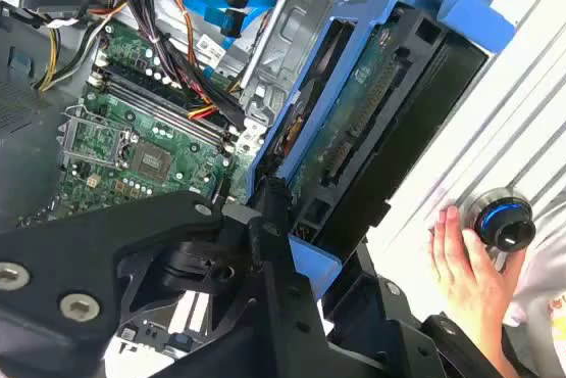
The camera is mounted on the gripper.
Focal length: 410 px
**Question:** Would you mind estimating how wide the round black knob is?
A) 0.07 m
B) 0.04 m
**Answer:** A

